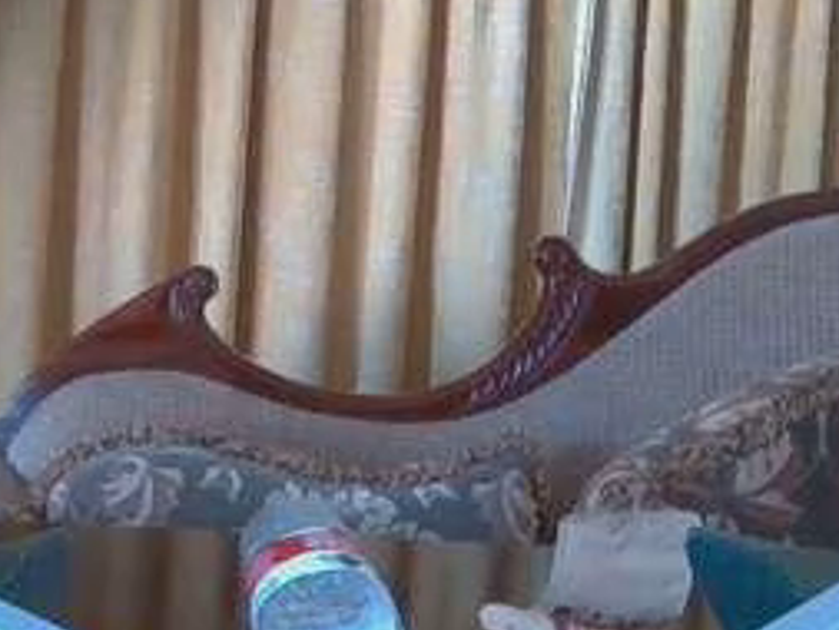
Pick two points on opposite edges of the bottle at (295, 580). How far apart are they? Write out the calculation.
Physical size ≈ 6.7 cm
Edge pixels: (243, 580), (383, 580)
Apparent size = 383 - 243 = 140 px
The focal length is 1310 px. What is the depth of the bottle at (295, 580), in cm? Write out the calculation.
Depth = focal length * physical size / apparent size = 1310 * 6.7 / 140 = 62.7 cm
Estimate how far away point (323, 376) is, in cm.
255.4
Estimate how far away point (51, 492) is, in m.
1.752
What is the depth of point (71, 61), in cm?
253.6
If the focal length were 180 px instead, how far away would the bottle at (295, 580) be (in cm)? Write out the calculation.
Depth = focal length * physical size / apparent size = 180 * 6.7 / 140 = 8.6 cm
